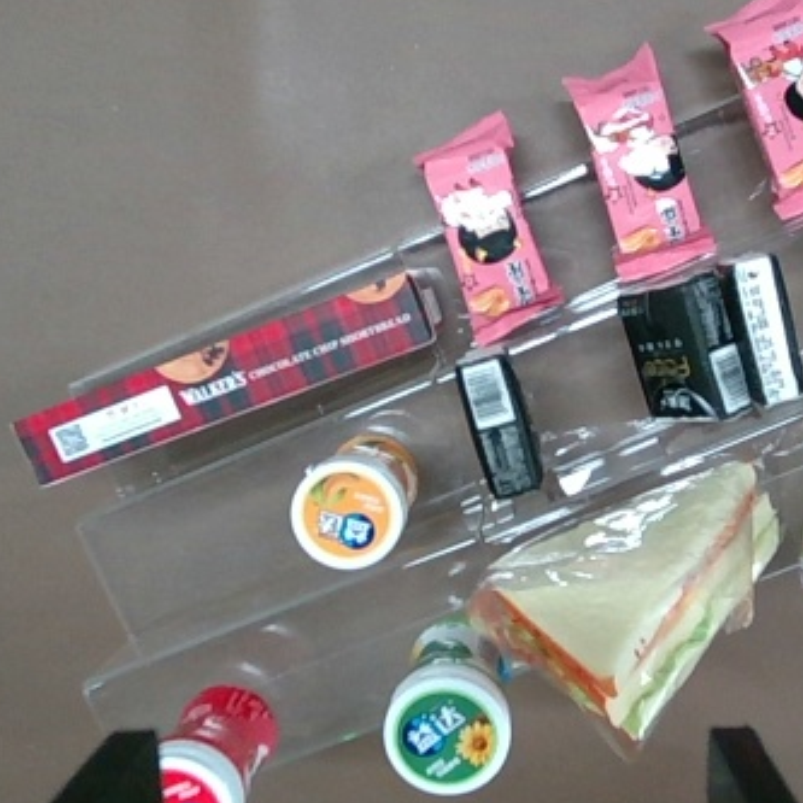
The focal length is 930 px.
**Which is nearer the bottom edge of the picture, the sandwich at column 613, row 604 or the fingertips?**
the fingertips

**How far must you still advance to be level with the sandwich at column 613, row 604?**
22.9cm

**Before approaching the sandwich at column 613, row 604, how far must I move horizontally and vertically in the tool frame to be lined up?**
right 5.5cm; down 5.4cm

